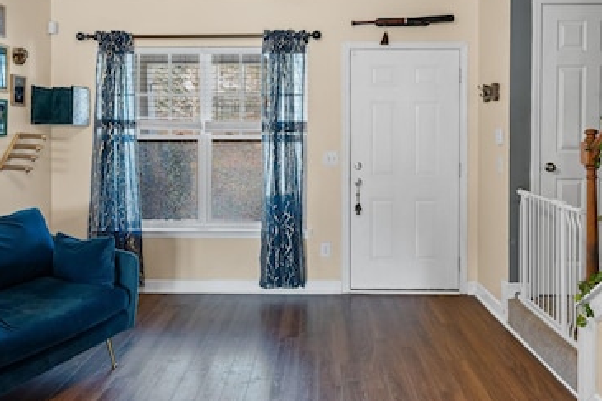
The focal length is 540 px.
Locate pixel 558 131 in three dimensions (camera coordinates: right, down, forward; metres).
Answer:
(1.74, -0.48, 3.64)

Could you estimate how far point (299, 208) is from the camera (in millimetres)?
4264

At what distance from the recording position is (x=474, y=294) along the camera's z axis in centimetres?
435

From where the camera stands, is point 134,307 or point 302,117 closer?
point 134,307

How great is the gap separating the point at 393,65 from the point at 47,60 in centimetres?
275

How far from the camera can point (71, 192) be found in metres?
4.39

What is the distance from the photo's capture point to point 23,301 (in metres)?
2.80

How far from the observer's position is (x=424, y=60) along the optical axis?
4.20m

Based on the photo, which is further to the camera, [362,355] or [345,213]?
[345,213]

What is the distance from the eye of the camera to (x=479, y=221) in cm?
431

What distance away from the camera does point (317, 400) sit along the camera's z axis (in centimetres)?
278

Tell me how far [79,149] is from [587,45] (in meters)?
3.84

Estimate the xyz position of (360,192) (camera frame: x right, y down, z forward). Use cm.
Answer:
(48, -8, 434)

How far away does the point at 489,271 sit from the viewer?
412 centimetres

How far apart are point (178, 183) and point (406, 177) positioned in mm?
1842

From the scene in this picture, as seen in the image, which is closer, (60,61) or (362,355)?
(362,355)

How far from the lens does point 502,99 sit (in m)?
3.74

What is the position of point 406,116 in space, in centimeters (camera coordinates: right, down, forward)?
(84, -68, 425)

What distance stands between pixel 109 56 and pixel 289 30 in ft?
4.67

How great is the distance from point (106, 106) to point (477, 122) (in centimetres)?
291

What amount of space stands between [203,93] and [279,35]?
773 mm
